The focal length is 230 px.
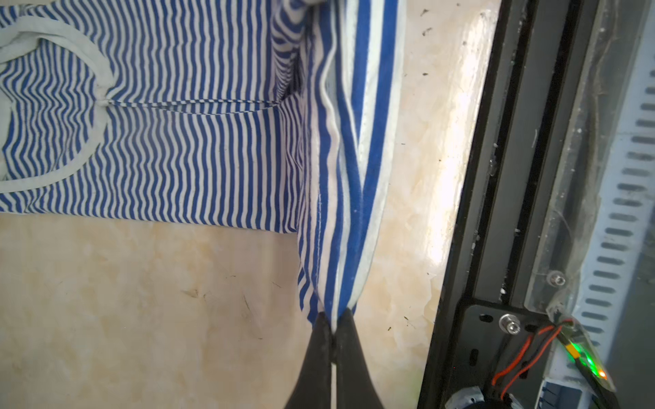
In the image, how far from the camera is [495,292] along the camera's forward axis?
0.203m

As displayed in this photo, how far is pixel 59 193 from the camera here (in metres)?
0.260

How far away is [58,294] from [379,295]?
379 millimetres

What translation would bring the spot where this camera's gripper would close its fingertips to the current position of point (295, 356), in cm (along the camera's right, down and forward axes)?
(-3.5, 10.2, 14.0)

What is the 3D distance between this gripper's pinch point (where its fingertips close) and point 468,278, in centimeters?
16.3

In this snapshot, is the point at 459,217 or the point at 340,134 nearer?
the point at 340,134

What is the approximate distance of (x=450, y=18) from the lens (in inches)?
7.16

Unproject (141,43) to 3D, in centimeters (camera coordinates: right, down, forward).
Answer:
(-18.7, -14.0, 22.6)

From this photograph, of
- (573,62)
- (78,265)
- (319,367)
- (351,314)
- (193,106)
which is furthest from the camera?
(78,265)

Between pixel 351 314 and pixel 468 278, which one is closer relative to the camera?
pixel 351 314

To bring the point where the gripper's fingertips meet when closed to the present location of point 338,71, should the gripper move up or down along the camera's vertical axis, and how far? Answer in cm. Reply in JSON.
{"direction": "up", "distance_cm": 8.6}

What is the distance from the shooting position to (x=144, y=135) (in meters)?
0.235

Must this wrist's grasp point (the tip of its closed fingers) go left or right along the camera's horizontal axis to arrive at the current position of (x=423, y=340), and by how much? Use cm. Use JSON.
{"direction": "right", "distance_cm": 8.7}

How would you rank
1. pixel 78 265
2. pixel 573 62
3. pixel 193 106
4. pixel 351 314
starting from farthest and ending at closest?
pixel 78 265 > pixel 193 106 > pixel 573 62 > pixel 351 314

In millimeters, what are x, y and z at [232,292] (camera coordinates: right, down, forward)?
(-102, 94, 238)

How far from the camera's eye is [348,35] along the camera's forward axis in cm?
6.6

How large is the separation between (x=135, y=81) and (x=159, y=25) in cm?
5.7

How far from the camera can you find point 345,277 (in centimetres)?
8.3

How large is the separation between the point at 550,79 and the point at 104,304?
0.483 m

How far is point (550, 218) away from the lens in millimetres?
182

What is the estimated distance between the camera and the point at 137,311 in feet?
0.854

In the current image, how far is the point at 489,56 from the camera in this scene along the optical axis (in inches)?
7.09

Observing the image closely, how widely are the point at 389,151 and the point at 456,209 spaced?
14.9 cm

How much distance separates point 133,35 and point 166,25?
0.124ft

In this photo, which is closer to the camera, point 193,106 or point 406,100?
point 406,100

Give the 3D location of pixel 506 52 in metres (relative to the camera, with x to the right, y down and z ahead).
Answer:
(0.136, -0.103, 0.177)
